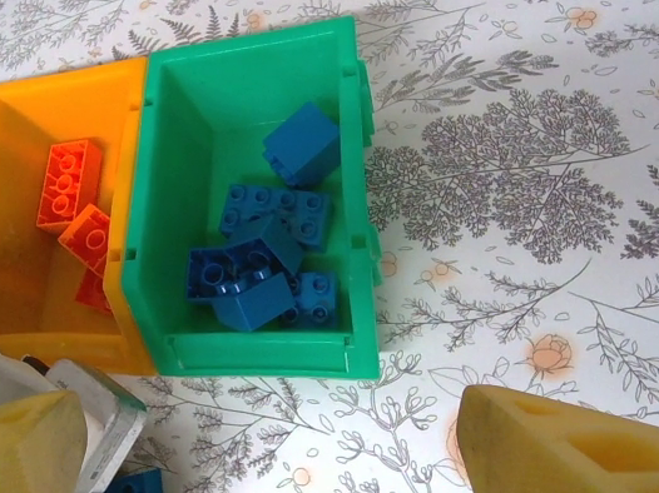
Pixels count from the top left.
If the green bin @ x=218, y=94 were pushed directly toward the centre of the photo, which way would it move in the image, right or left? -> right
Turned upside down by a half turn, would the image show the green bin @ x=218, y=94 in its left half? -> no
